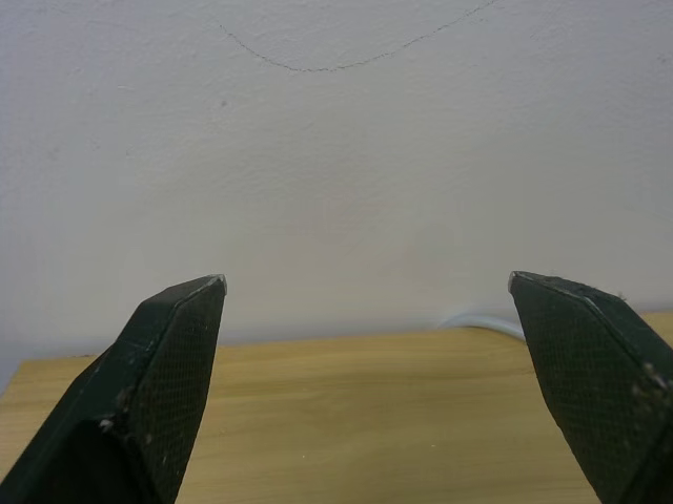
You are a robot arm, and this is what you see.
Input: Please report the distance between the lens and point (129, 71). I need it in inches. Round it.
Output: About 8in from the camera.
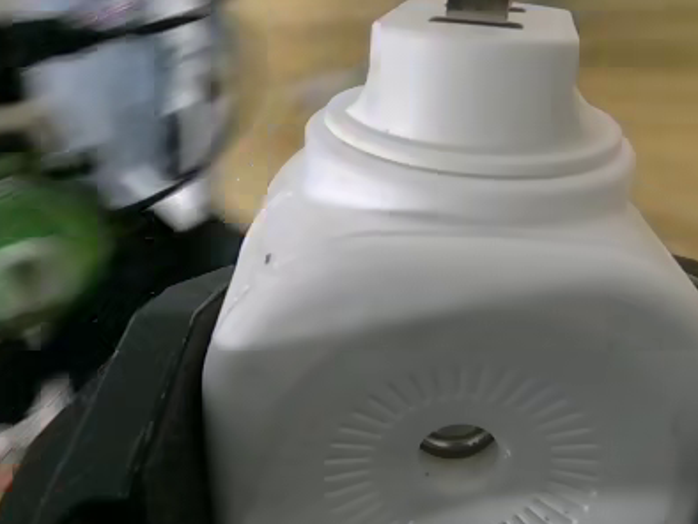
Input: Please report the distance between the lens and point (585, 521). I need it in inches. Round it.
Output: About 3in from the camera.
